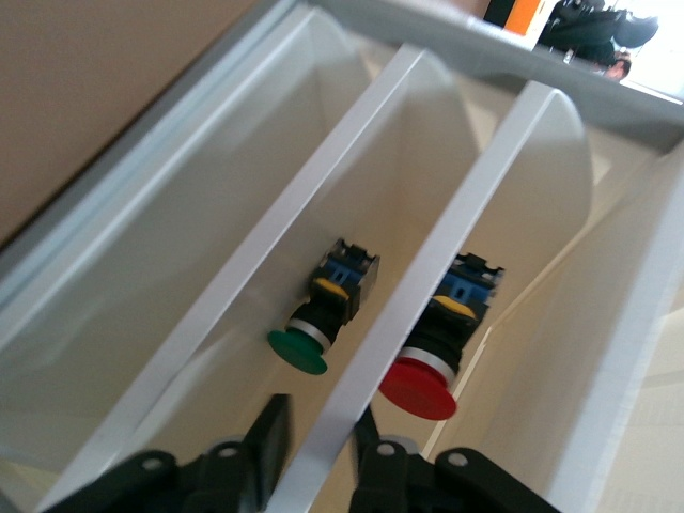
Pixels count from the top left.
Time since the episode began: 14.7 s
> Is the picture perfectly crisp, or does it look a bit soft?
A bit soft.
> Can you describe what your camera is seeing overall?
My dark gripper fingers reach over a white bin split into compartments by pale dividers. Two push-button switches lie in separate compartments, one with a green cap and one with a red cap. A brown surface is at the upper left, and part of a person seems to be visible in the bright background at the top right.
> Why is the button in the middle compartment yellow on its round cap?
The round cap of that button is actually green, not yellow.
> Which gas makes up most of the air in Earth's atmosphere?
Nitrogen makes up most of Earth's atmosphere, at about 78 percent.
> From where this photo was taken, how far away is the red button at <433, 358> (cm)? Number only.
19.3
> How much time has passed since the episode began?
14.7 seconds
